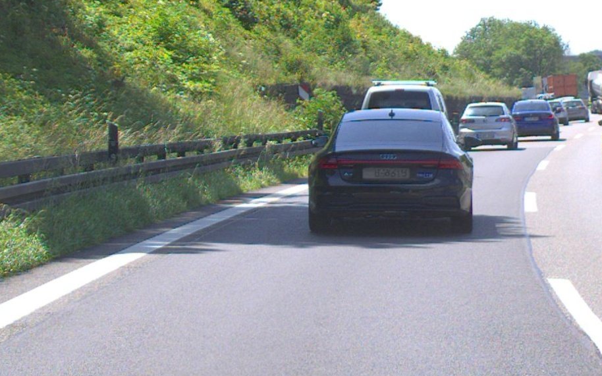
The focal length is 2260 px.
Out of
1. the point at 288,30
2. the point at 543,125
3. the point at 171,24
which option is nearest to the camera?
the point at 171,24

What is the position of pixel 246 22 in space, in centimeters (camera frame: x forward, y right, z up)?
(6001, -145, 438)

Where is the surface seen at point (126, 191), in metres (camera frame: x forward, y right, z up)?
(26.27, -2.03, -0.04)

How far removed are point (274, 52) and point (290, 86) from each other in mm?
4417

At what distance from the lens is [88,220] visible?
75.4 feet

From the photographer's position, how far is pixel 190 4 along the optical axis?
59103 mm

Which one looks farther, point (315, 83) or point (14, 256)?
point (315, 83)

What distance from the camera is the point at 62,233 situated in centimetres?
2190

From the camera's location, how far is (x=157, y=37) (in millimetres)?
51228

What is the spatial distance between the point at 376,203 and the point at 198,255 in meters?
2.94

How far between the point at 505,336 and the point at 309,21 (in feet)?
185

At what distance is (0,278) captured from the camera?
18.5m

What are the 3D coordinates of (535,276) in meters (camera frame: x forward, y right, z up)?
(19.81, 2.06, -0.77)

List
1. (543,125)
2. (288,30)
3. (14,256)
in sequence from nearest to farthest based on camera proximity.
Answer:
1. (14,256)
2. (288,30)
3. (543,125)

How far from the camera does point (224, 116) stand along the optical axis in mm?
45216

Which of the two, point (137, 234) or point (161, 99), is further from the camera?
point (161, 99)

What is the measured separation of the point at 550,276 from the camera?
1967 cm

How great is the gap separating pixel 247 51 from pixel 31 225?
36285 mm

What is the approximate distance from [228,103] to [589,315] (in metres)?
32.7

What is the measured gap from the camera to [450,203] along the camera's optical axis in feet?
79.8

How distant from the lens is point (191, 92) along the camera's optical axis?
48.7m

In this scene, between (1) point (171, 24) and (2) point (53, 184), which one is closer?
(2) point (53, 184)

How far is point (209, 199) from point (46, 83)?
12375 mm
